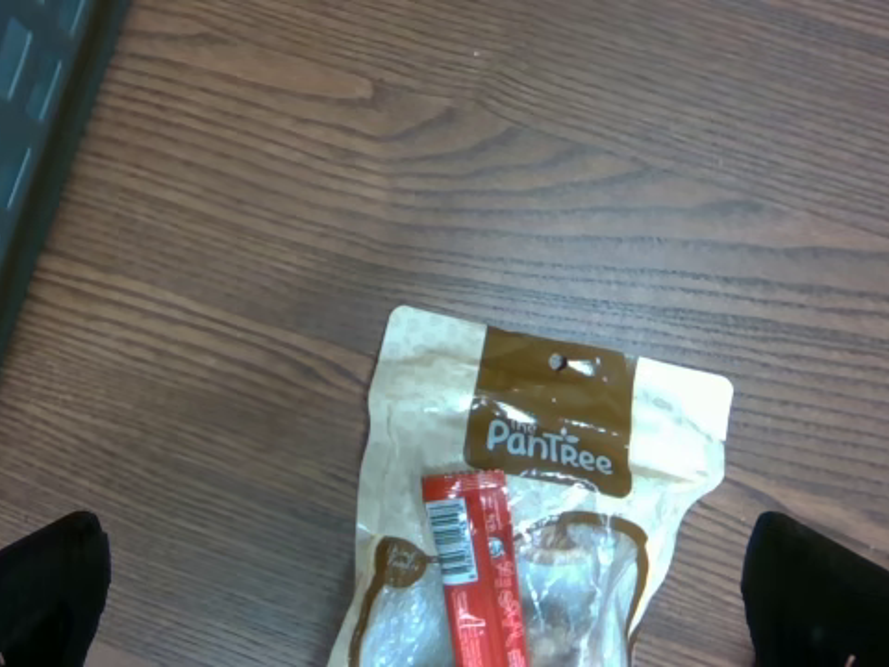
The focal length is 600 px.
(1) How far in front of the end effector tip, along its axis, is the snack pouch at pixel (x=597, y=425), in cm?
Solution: The snack pouch at pixel (x=597, y=425): 14.3 cm.
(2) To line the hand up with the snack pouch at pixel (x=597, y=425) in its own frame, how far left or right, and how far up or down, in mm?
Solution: You'd move 77 mm to the right and 75 mm down.
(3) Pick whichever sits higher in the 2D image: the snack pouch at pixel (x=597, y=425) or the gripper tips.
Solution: The snack pouch at pixel (x=597, y=425) is higher in the 2D image.
